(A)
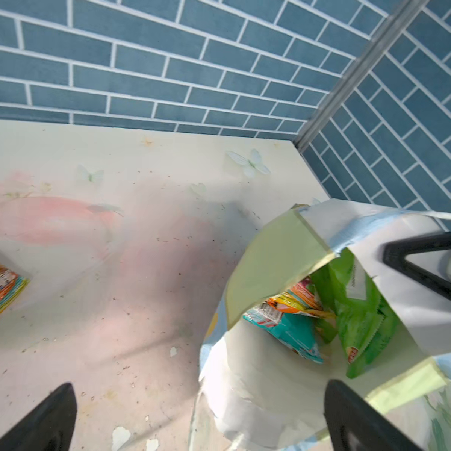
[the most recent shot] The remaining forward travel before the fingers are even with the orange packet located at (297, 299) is 212 millimeters.
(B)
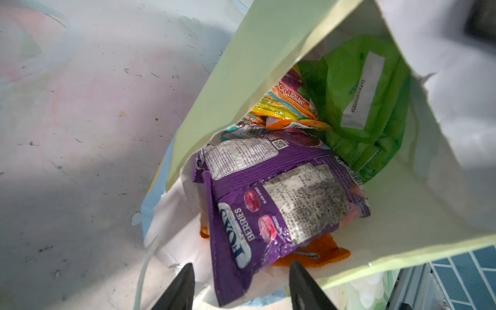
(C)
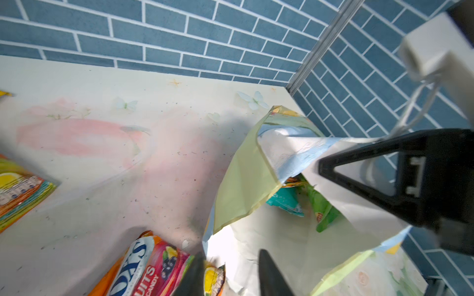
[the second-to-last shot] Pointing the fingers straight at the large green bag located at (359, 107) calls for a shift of 104 millimeters to the right and 65 millimeters up.
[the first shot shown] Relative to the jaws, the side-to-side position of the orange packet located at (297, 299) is 136 millimeters to the right.
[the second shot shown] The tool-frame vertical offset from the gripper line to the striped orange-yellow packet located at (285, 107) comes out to 63 millimeters up.
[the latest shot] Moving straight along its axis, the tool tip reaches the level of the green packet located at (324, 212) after 147 millimeters.
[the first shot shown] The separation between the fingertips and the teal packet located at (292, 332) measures 304 millimeters.
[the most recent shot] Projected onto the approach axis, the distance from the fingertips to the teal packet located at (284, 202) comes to 175 millimeters.
